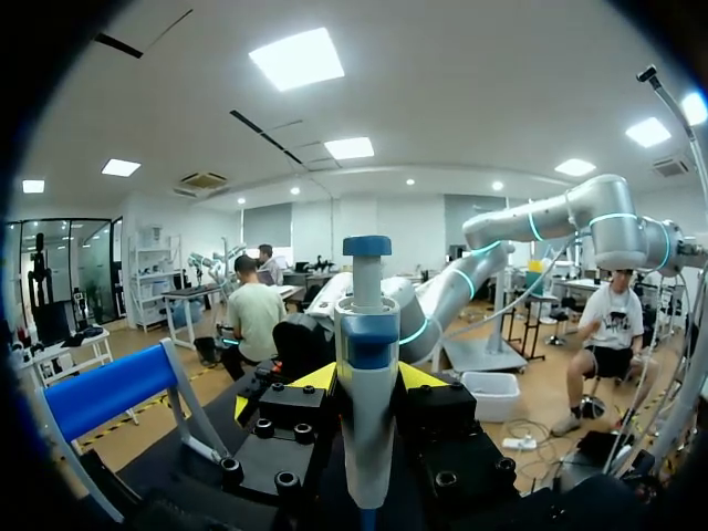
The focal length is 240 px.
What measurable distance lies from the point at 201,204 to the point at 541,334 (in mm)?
6899

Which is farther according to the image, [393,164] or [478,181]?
[478,181]

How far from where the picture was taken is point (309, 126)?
223.3cm

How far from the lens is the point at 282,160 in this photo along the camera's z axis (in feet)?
10.249

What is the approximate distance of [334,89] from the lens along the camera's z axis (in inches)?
62.38

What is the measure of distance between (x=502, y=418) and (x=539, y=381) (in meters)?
0.799

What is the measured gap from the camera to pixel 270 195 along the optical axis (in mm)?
4639

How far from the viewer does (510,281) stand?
14.456ft

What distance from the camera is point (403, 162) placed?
3.502m

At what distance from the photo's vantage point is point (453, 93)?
1577 millimetres

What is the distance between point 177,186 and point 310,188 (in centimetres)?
273.5

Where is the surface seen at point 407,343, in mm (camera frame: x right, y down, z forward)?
(77, 120, 405)

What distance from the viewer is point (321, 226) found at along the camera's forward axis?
5.493 metres

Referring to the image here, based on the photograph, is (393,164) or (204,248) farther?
(204,248)

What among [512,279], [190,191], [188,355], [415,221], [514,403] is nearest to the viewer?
[514,403]

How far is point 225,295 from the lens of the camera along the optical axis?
8.412ft

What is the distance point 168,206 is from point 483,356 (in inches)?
234.99

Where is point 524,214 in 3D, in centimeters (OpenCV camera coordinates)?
(37.5, -14.7, 44.4)

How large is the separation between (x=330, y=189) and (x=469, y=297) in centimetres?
465.3

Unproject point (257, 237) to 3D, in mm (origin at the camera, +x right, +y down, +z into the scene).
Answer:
(-2826, -1039, 5675)

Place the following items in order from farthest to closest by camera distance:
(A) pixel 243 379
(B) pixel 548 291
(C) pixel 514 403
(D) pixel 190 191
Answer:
(D) pixel 190 191
(B) pixel 548 291
(C) pixel 514 403
(A) pixel 243 379

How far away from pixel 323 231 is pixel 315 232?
19.6 centimetres
